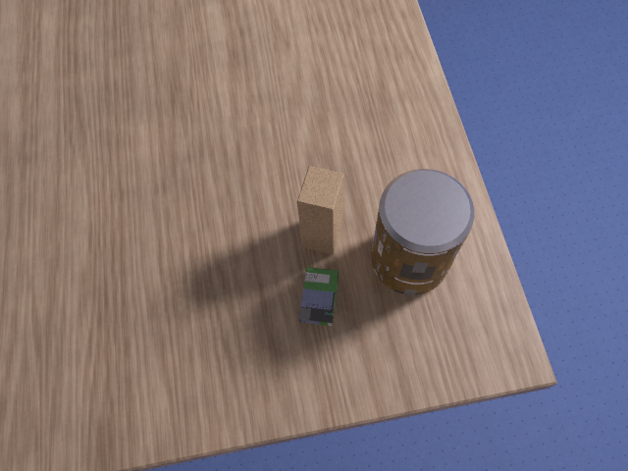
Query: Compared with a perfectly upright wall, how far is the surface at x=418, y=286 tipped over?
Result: Around 0°
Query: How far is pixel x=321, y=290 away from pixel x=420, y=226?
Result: Around 13 cm
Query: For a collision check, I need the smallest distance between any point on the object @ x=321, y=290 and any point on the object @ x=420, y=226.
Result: Around 3 cm
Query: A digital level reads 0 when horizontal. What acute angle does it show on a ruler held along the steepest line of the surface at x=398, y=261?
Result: Around 90°
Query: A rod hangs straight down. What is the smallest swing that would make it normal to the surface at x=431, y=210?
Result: Around 0°
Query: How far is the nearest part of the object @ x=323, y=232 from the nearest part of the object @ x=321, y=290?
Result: Around 2 cm
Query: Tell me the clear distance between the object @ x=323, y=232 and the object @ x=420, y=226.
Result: Around 4 cm
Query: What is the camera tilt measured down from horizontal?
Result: Around 66°
